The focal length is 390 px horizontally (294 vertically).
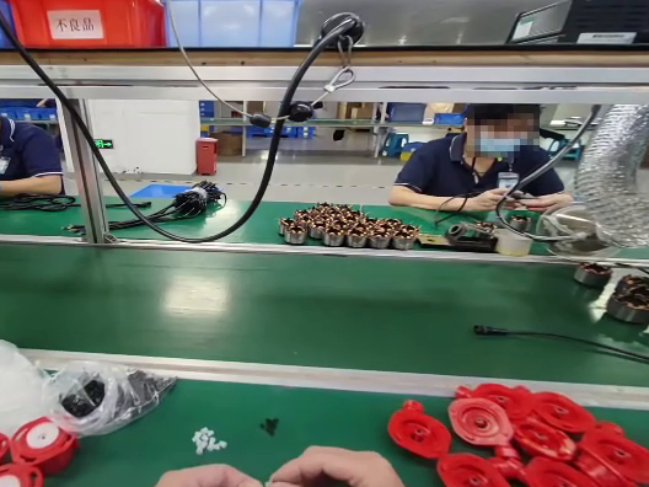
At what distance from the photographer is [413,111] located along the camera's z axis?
599.3 cm

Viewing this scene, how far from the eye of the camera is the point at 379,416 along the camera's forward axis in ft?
1.70

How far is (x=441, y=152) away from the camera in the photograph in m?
1.43

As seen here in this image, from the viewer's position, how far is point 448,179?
1.46 m

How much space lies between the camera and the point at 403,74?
0.36m

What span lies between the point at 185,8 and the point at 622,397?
813 mm

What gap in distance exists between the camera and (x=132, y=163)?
3.77 meters

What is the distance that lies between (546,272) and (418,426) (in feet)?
2.28

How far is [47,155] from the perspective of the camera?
1178 millimetres

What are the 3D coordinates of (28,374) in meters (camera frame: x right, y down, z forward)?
(-0.353, 0.209, 0.435)

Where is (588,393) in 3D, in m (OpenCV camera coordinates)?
(0.336, 0.255, 0.653)

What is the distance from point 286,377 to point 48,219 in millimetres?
1036

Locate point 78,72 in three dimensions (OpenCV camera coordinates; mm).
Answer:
(-246, -228, 327)

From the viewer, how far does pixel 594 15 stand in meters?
0.51

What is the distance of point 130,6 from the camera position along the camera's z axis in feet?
0.94
